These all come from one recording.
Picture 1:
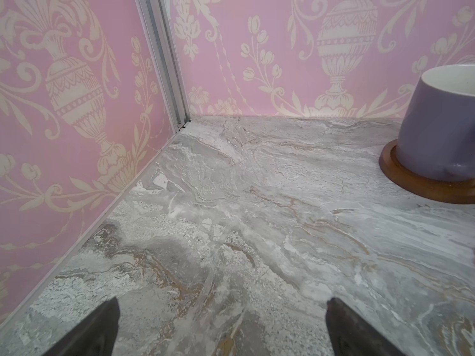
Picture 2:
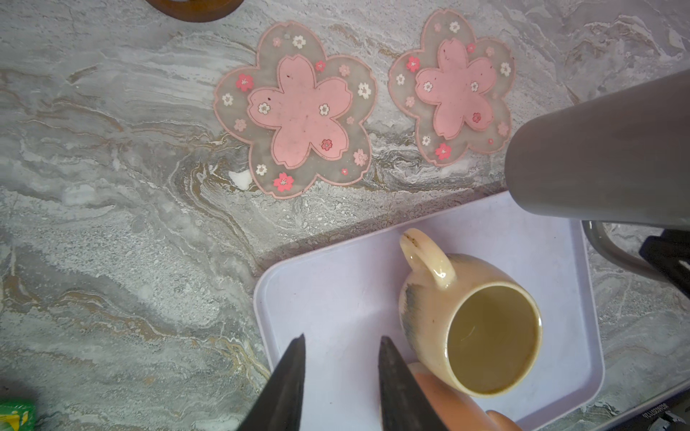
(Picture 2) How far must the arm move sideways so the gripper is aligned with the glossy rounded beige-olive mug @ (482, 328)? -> 13.3 cm right
